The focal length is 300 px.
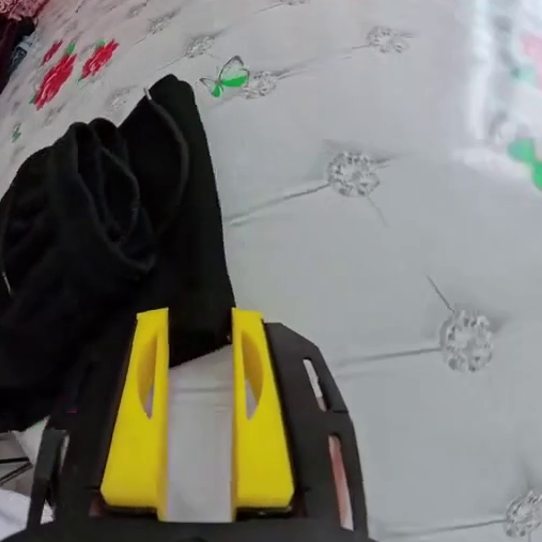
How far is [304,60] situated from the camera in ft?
0.81

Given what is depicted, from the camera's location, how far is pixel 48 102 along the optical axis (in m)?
0.44

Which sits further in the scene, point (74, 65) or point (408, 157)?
point (74, 65)

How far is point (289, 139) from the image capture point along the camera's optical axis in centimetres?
23.1

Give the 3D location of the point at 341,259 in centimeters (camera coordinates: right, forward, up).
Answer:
(4.6, 19.9, 0.8)

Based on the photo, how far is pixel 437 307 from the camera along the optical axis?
0.17 metres

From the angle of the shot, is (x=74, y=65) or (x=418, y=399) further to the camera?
(x=74, y=65)

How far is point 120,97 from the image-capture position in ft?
1.09

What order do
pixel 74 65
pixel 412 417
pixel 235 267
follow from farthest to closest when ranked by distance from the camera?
pixel 74 65 → pixel 235 267 → pixel 412 417

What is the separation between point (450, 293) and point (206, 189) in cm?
17.3

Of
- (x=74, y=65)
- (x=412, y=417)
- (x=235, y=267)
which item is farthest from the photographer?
(x=74, y=65)

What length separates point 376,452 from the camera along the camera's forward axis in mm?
165

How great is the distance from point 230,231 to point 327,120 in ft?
0.38

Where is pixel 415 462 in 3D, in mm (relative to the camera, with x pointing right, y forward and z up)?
(96, 156, -108)

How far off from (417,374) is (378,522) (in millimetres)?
97

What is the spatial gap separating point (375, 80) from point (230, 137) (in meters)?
0.13

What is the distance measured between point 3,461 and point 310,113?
2.53m

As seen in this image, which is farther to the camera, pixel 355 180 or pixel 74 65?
pixel 74 65

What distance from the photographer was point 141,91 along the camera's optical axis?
0.32m

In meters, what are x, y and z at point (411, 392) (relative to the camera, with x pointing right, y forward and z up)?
(0.088, 0.168, -0.068)

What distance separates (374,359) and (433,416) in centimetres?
5.1

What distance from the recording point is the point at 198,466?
0.632 feet

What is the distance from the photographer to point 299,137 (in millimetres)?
228
